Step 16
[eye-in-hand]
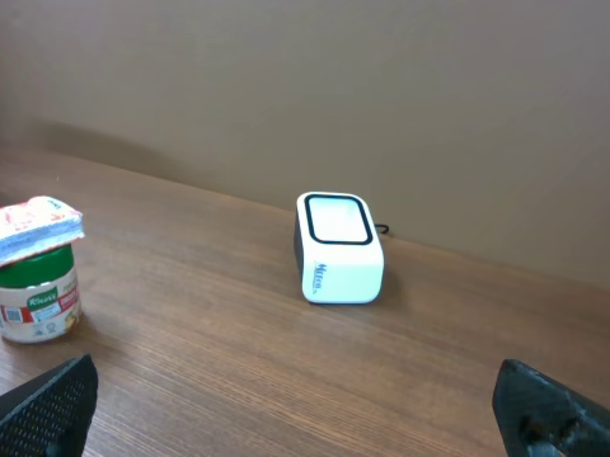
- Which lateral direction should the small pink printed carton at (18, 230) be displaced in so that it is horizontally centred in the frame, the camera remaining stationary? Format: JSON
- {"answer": "right"}
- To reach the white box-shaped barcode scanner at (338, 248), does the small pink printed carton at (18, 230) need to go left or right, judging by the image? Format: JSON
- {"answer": "right"}
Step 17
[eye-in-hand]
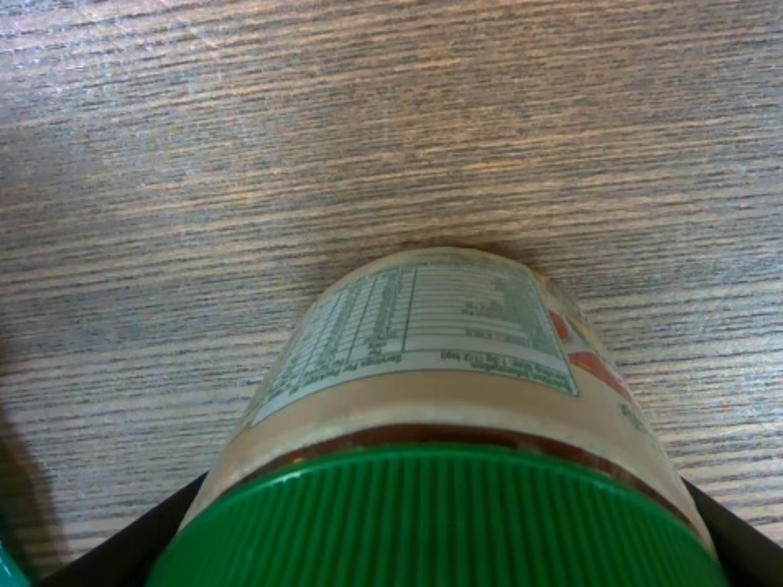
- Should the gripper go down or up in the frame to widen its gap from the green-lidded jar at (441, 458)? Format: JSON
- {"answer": "down"}
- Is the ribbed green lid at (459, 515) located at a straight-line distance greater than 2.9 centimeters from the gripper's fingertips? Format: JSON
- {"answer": true}
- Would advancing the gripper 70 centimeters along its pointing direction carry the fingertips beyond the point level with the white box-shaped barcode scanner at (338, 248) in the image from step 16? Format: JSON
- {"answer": true}
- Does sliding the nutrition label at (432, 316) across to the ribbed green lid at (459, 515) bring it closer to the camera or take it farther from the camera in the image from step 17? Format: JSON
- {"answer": "closer"}
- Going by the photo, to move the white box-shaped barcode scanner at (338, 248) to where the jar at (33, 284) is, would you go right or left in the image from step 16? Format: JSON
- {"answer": "left"}
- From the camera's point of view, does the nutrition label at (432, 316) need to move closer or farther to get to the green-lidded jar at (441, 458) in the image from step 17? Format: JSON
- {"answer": "closer"}
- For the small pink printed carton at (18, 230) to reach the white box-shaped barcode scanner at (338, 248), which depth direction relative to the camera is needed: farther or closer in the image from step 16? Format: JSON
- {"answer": "farther"}
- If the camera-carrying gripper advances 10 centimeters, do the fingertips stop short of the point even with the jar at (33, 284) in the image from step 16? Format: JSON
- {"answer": true}
